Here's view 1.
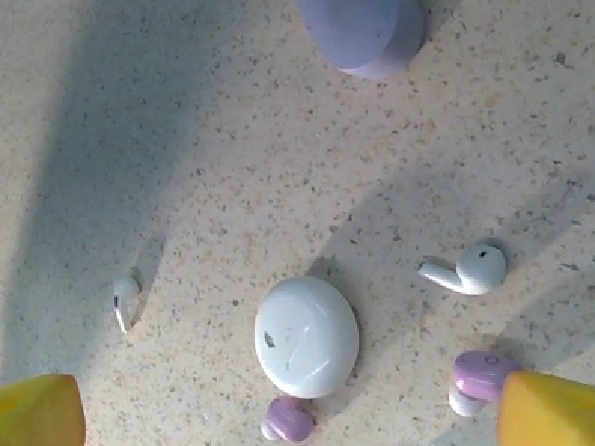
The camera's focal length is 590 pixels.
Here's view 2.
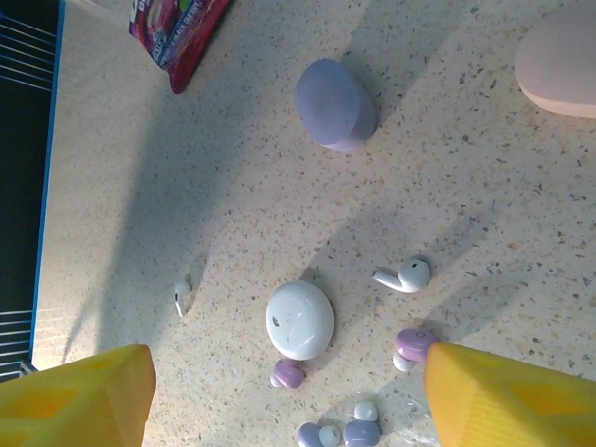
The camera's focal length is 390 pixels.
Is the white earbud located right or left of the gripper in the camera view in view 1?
right
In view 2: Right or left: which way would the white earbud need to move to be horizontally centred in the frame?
left
